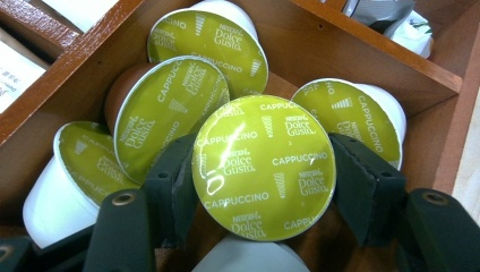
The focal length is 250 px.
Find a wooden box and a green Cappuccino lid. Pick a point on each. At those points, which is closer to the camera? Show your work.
Wooden box: pixel (318, 45), depth ≈ 10.8 cm
Green Cappuccino lid: pixel (264, 160), depth ≈ 7.7 cm
Comparison: 7.7 < 10.8
Closer: green Cappuccino lid
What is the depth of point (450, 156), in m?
0.084
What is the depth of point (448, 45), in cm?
11.6
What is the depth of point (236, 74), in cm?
10.6
